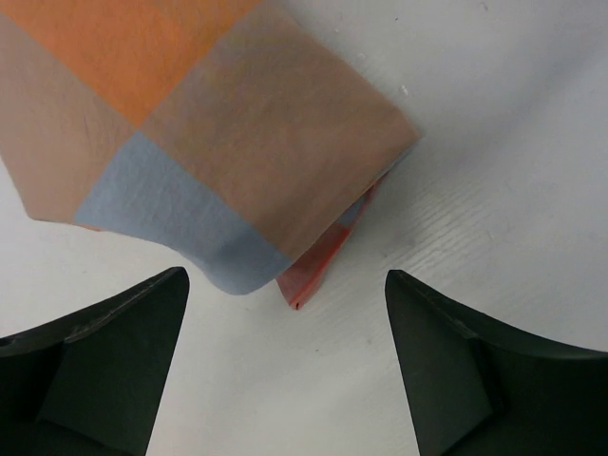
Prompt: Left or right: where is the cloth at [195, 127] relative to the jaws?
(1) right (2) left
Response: 2

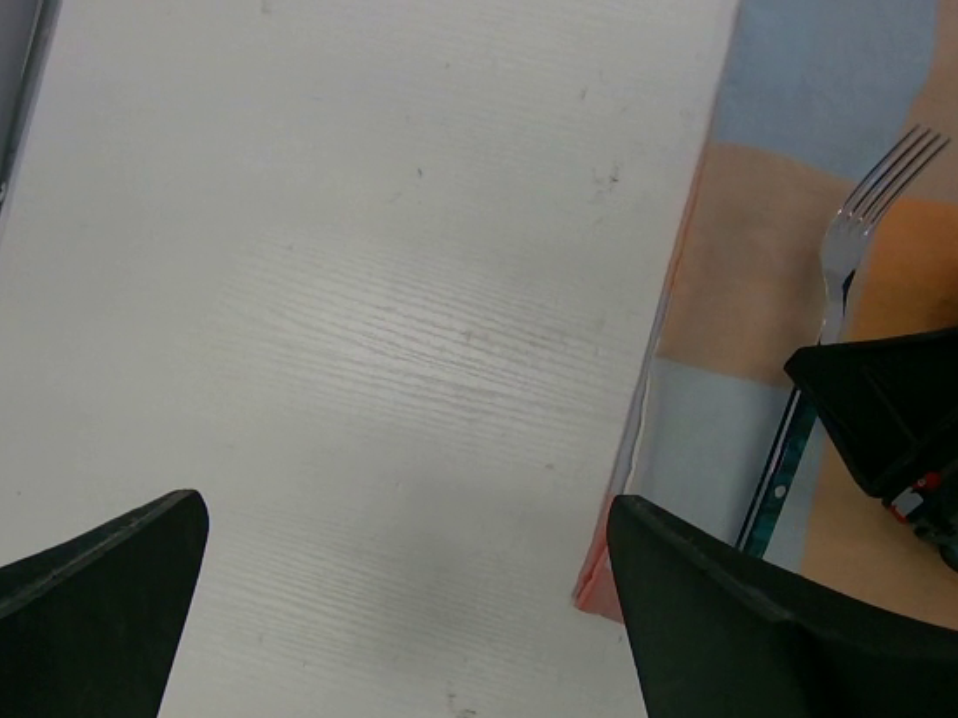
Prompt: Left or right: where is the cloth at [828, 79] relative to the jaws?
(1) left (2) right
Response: 2

